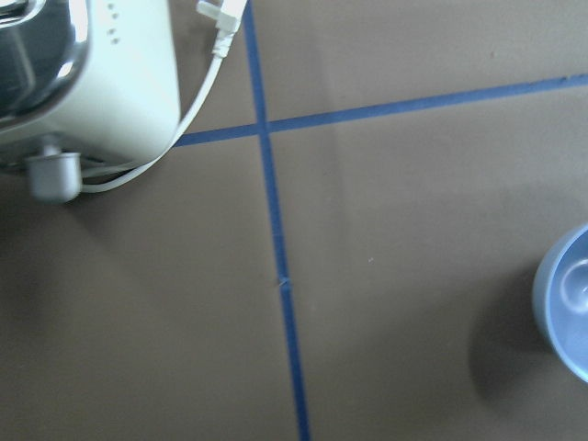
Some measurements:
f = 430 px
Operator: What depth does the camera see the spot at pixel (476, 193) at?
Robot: 36.8 centimetres
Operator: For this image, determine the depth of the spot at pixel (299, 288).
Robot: 36.9 centimetres
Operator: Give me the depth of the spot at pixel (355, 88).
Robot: 37.0 centimetres
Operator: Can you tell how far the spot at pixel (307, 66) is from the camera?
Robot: 37.0 centimetres
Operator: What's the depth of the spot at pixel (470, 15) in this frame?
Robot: 36.9 centimetres
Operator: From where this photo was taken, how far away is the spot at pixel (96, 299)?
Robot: 37.0 centimetres
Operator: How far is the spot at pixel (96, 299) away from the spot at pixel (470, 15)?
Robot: 40.7 centimetres
